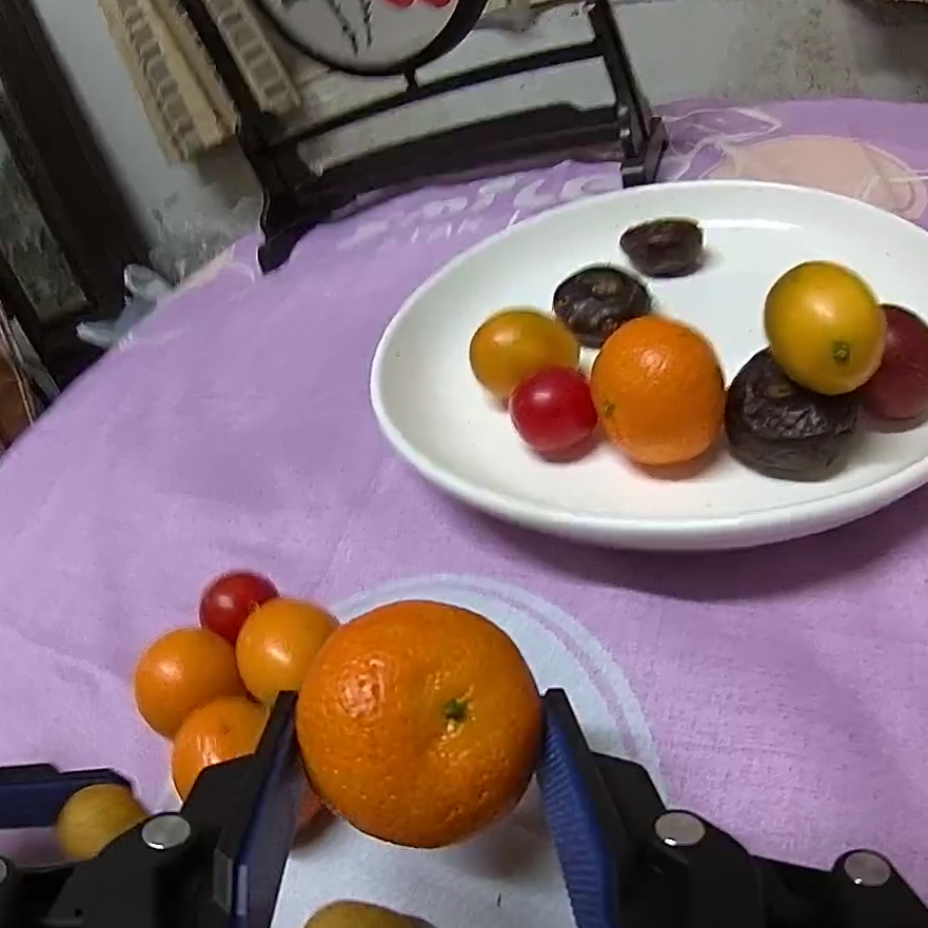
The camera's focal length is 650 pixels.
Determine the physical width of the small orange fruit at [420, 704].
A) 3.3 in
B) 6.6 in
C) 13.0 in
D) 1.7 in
D)
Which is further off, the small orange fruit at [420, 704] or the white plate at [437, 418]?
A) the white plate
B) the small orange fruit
A)
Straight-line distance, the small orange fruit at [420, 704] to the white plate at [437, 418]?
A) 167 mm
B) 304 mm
A)
